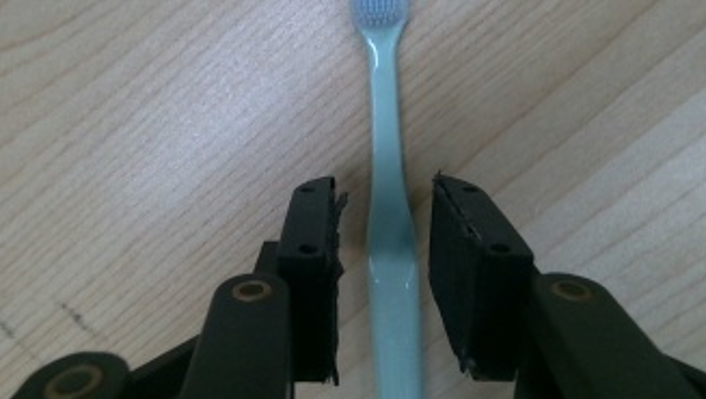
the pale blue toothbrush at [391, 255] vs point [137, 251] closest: the pale blue toothbrush at [391, 255]
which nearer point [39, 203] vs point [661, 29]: point [661, 29]
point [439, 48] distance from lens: 106 millimetres
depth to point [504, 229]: 76 millimetres
